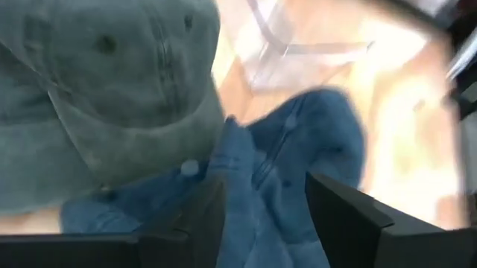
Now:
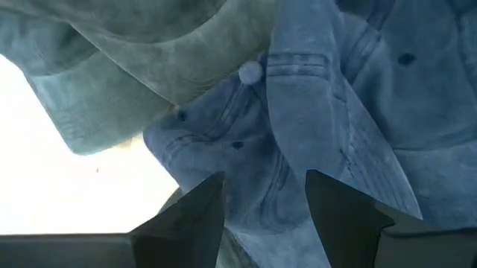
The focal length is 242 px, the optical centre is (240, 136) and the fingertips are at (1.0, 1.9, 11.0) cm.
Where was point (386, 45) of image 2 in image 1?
[276, 172]
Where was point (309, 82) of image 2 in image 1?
[239, 174]
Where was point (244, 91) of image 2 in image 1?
[182, 181]
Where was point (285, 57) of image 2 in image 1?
[225, 158]
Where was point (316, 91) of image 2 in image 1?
[242, 181]
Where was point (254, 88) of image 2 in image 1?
[189, 180]
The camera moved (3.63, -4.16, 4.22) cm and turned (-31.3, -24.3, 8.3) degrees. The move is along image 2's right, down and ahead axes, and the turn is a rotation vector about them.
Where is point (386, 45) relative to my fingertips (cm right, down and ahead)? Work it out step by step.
Match in image 1: (276, 172)
Lens distortion: small
Corrected for the turn = (276, 172) rotated by (31.3, 24.3, -8.3) degrees = (403, 9)
Parallax in y = 9 - 45 = -36 px
Pixels from centre = 9 - 136 = -127 px
Depth = (focal length × move down - pixels from centre × move ahead) / parallax = (242 × (-4.16) - (-127) × 4.22) / (-36) = (-1006.72 - (-535.94)) / (-36) = -470.78 / (-36) = 13.1 cm
Right of the camera = (x - centre x) × depth / focal length = (386 - 240) × 13.1 / 242 = 7.9 cm
Down from the camera = (y - centre y) × depth / focal length = (45 - 136) × 13.1 / 242 = -4.9 cm
From the fingertips = (right, down, depth) - fingertips = (7.9, -4.9, 13.1) - (1.0, 1.9, 11.0) = (6.9, -6.8, 2.1) cm
Is that point where the fingertips would close? no
